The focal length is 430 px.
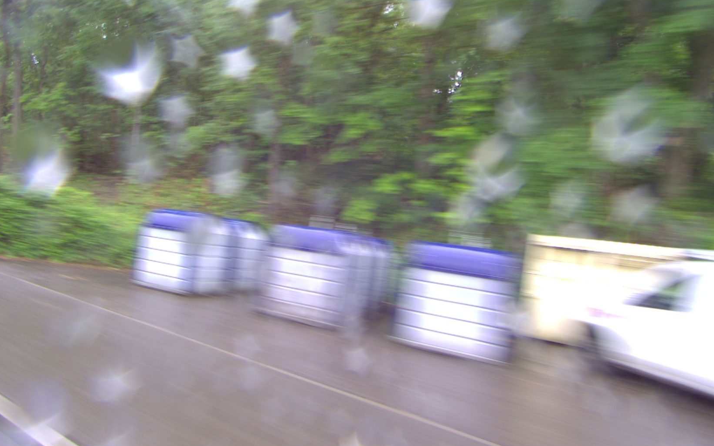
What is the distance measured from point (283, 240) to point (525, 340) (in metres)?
5.49

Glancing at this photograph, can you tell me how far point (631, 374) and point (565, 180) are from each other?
512 centimetres

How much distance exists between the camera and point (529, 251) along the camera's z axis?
13.1 m

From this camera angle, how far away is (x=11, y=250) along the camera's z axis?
35.0 ft

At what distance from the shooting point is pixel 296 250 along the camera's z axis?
758 cm

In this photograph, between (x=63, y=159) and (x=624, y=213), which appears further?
(x=63, y=159)

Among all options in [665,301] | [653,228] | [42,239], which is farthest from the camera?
[653,228]

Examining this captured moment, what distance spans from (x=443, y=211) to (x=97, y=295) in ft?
32.3

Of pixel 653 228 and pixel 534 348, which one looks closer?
pixel 534 348

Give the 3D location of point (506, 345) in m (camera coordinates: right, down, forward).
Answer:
(2.56, 2.03, 7.40)

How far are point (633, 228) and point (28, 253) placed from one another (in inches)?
658

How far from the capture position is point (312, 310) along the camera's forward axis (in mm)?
7293

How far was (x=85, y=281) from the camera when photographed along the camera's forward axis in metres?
8.39

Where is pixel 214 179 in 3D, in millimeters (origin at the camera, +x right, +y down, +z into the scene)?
(-6602, -1923, 19694)

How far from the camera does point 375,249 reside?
9253 millimetres

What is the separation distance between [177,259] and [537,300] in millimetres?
7445

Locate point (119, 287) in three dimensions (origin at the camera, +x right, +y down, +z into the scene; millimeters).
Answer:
(-4816, 1252, 8476)

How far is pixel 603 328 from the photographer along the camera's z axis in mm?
7209

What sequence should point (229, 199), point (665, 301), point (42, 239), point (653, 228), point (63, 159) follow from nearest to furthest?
point (665, 301) → point (42, 239) → point (653, 228) → point (229, 199) → point (63, 159)

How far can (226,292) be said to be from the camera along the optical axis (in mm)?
9313

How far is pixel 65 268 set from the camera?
10111 mm

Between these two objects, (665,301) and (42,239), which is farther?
(42,239)

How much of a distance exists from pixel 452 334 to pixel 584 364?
2495 millimetres
